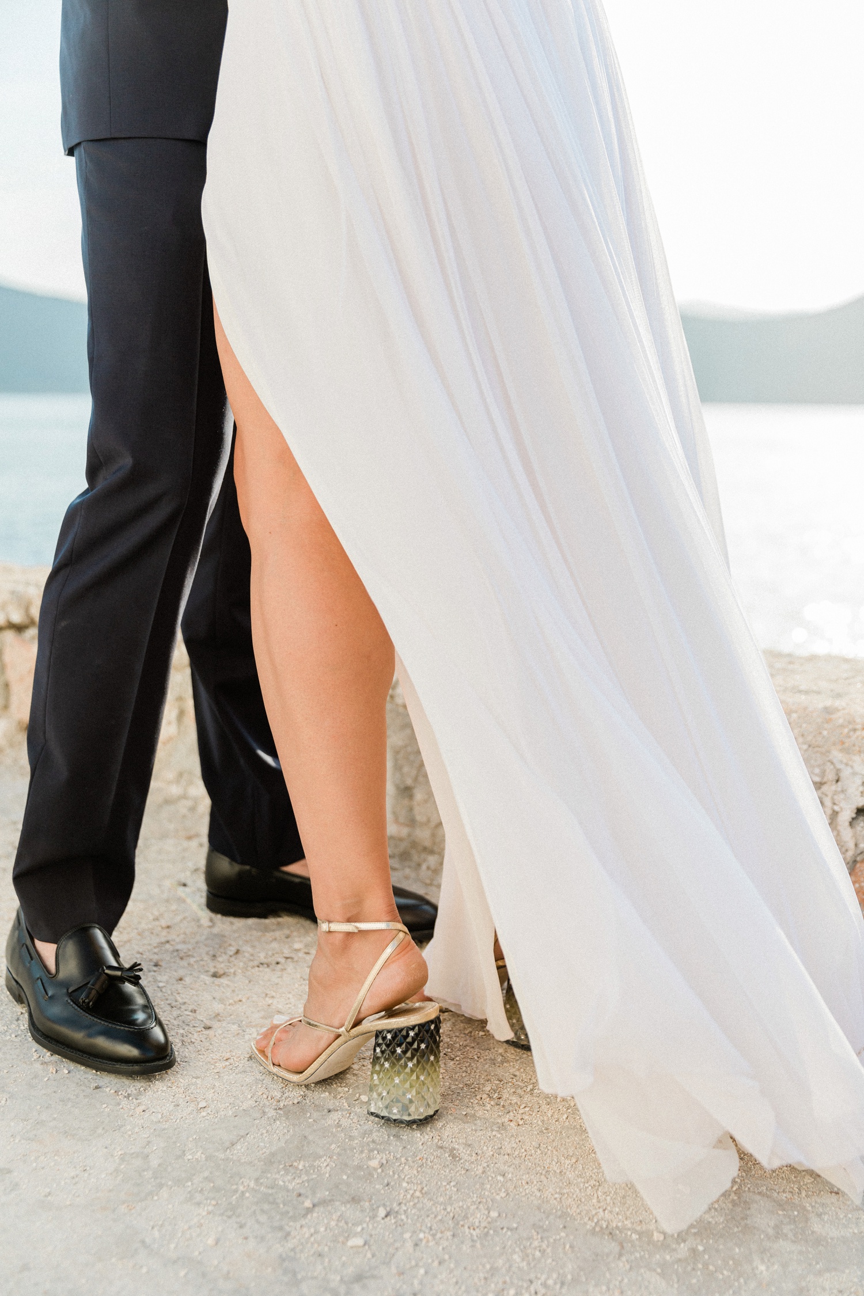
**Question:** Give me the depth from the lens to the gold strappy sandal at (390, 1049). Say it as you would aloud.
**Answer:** One hundred twenty-two centimetres

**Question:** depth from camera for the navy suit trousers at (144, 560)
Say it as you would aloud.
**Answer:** One hundred thirty-six centimetres

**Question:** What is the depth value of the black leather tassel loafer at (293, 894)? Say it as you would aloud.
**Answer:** One hundred sixty-eight centimetres

